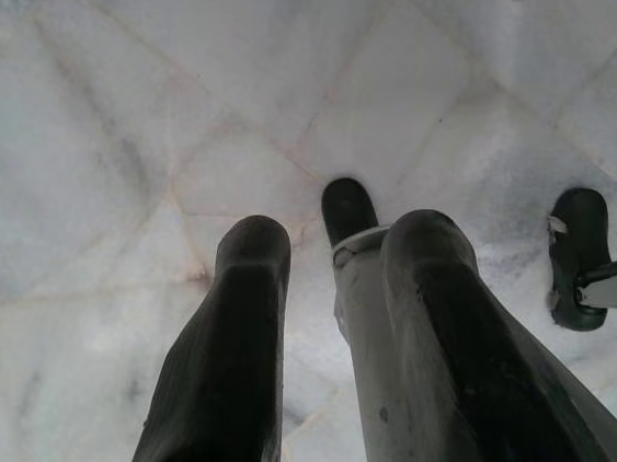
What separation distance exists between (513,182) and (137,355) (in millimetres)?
579

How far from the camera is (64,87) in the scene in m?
0.600

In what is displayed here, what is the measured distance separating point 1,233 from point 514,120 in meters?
0.725

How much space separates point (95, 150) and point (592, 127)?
2.164 ft

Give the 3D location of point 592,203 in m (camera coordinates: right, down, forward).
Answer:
(0.362, -0.036, 0.573)

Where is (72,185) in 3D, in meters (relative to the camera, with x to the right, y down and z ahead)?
(-0.329, -0.063, 0.621)

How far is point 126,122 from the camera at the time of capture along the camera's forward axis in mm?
602

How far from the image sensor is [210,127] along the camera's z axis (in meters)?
0.596

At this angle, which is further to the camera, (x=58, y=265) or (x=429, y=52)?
(x=58, y=265)

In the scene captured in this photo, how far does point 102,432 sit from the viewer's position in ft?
2.245

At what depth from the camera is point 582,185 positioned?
1.937 ft

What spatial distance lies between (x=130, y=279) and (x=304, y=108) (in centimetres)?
34.1

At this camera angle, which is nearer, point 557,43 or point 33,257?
point 557,43

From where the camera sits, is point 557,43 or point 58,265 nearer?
point 557,43

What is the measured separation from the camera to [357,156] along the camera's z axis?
59.3 cm

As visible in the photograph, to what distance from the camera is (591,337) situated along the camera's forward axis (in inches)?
24.47

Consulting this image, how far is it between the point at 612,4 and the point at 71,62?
69.8 centimetres

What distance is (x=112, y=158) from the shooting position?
2.006 ft

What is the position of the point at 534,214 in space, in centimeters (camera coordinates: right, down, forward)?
(30.0, -2.3, 59.8)

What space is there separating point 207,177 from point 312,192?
0.144 metres

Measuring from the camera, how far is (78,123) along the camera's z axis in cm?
60.7
